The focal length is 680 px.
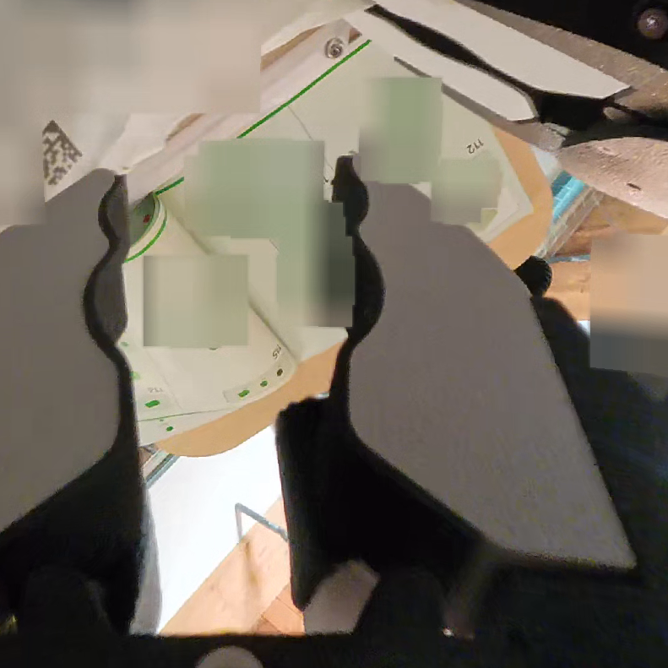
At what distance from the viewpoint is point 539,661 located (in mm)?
63

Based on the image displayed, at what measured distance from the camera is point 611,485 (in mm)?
77

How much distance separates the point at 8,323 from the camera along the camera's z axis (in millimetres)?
84

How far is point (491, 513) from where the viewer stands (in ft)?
0.238

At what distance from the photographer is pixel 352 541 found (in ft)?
0.275

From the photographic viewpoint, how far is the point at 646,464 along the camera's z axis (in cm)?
7.9

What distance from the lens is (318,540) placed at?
0.345ft
